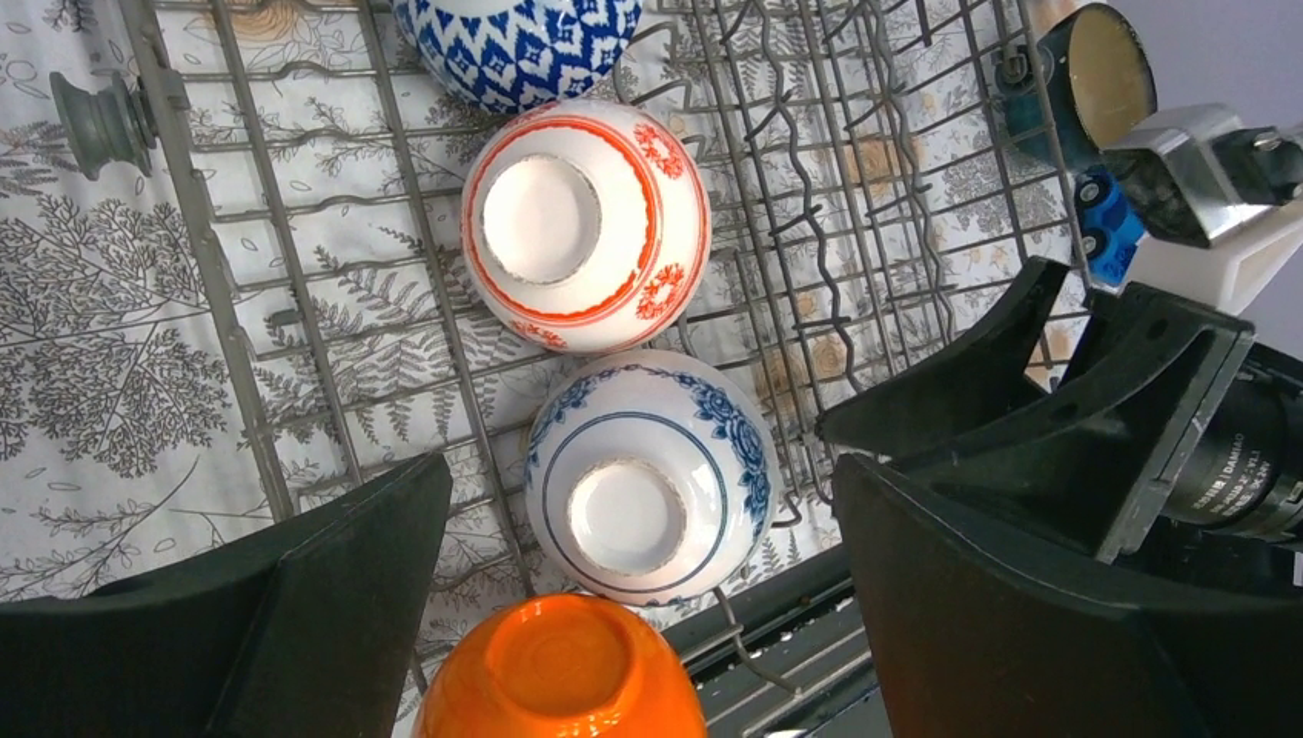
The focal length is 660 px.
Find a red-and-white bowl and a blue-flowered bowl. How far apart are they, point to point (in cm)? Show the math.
Red-and-white bowl: pixel (586, 206), depth ≈ 24.5 cm
Blue-flowered bowl: pixel (653, 475), depth ≈ 25.2 cm
Gap across the image ≈ 10.4 cm
Depth gap = 25.2 - 24.5 = 0.7 cm
Distance = √(gap across the image² + depth gap²) = √(10.4² + 0.7²) = 10.4 cm
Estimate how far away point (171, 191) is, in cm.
26.1
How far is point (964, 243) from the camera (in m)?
0.50
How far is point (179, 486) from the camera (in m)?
0.26
